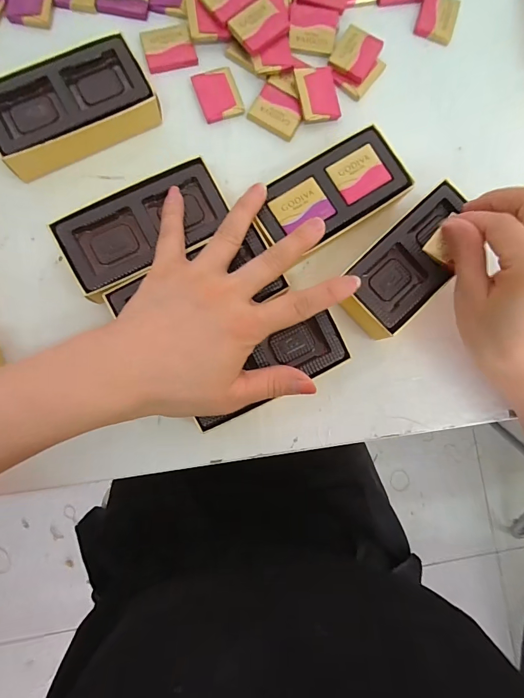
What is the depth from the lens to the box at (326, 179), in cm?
28.7
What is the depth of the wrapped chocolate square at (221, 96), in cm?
30.1
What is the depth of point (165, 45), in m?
0.300
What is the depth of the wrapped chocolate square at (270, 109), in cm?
30.2
